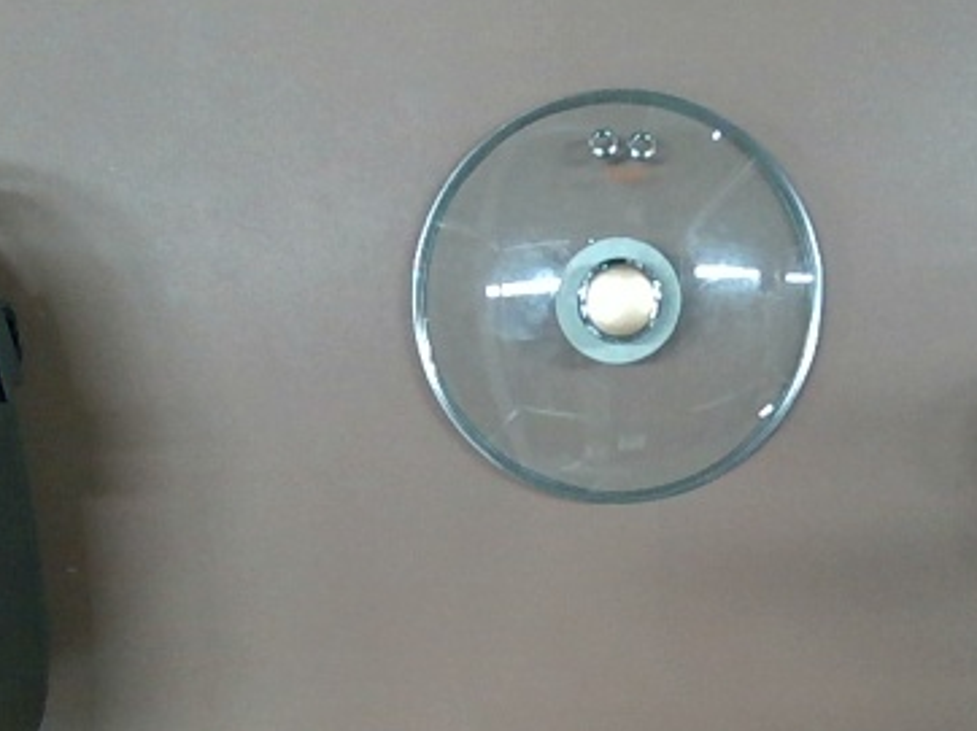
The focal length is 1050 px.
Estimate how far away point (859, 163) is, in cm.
60.4
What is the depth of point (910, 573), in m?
0.652
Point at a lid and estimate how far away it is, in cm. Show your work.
Pixel: (616, 262)
Edge pixels: (414, 296), (821, 296)
Size in the image = 821 - 414 = 407 px
Actual size ~ 24.2 cm
Depth = focal length * actual size / size in the image = 1050 * 24.2 / 407 = 62.4 cm
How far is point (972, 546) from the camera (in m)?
0.648
